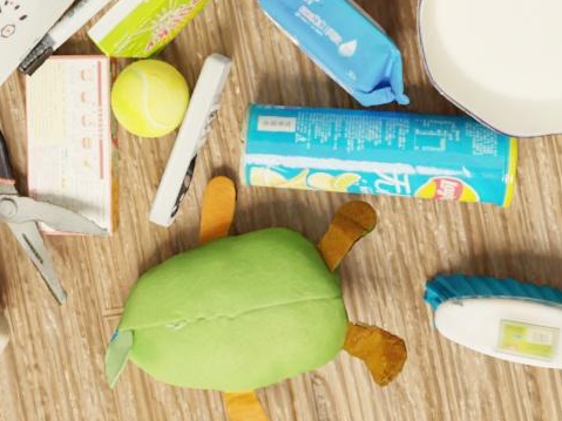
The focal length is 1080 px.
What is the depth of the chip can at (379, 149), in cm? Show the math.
Opposite edges: (243, 142), (517, 165)
Actual span across the line of sight ~ 22.1 cm
Span in the image = sqrt((517 - 243)**2 + (165 - 142)**2) = 275 px
Distance from the camera = focal length * actual span / span in the image = 1080 * 22.1 / 275 = 86.8 cm
